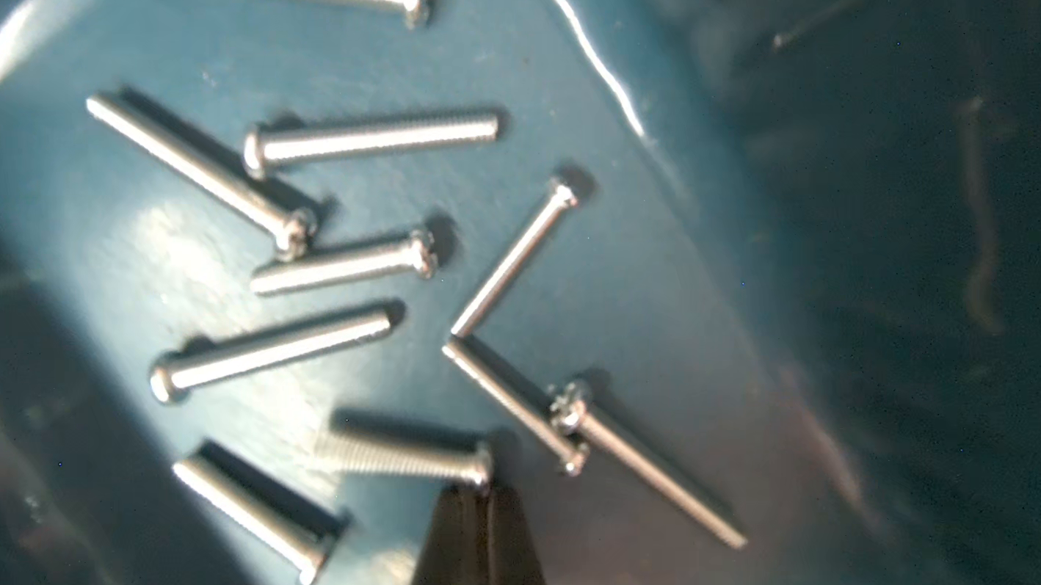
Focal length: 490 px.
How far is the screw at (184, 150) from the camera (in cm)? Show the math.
Real span ~ 4.2 cm
Edge pixels: (112, 95), (306, 243)
Apparent span = sqrt((306 - 112)**2 + (243 - 95)**2) = 244 px
Depth = focal length * real span / apparent span = 490 * 4.2 / 244 = 8.4 cm
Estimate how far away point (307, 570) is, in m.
0.10
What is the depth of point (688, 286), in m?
0.09
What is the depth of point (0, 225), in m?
0.09
